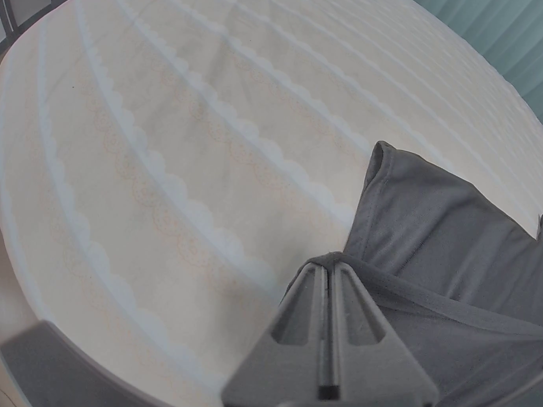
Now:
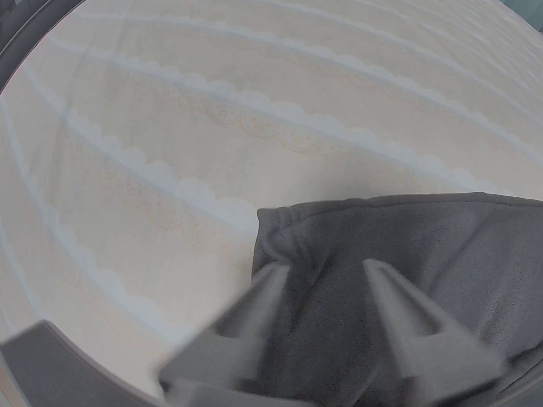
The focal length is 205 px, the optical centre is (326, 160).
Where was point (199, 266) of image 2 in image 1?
[340, 158]
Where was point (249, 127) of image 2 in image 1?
[368, 108]
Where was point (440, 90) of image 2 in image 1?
[458, 132]
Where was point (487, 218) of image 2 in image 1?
[474, 198]
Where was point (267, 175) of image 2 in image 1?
[377, 132]
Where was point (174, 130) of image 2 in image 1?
[327, 89]
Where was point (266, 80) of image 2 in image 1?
[376, 89]
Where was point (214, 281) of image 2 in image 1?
[347, 167]
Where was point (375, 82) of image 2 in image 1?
[427, 114]
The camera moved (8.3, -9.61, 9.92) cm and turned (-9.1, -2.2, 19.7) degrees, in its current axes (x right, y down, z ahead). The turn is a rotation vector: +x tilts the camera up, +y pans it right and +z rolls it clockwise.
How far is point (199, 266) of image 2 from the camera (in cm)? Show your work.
Same point in image 1: (340, 158)
Lens distortion: too large to triangulate
Estimated depth: about 9.4 cm
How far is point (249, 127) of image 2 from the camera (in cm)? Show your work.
Same point in image 1: (368, 108)
Lens distortion: small
Without the rotation = (368, 108) rotated by (9.1, 2.2, -19.7) degrees = (352, 58)
Shift in x = 352 - 249 = 103 px
Pixels from centre = 352 - 326 = 26 px
Depth = (focal length * move right - pixels from centre * move ahead) / shift = (205 * 8.3 - 26 * 9.92) / 103 = (1701.5 - 257.92) / 103 = 1443.58 / 103 = 14.0 cm
